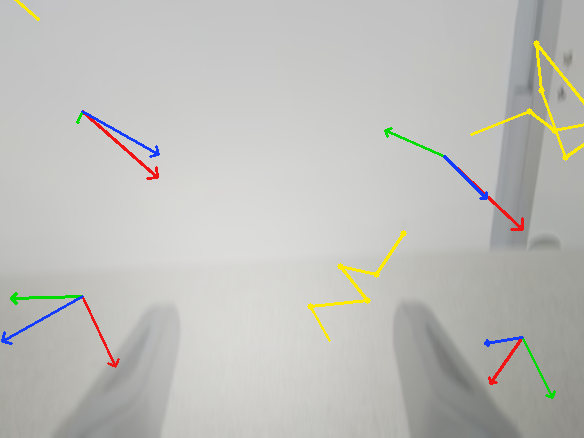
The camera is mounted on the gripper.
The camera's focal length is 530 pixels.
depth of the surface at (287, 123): 583 mm
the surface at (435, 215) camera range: 633 mm
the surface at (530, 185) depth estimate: 623 mm
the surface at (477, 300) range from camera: 375 mm
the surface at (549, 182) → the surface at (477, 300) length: 332 mm
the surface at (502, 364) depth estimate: 314 mm
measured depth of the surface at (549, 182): 638 mm
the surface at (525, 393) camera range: 293 mm
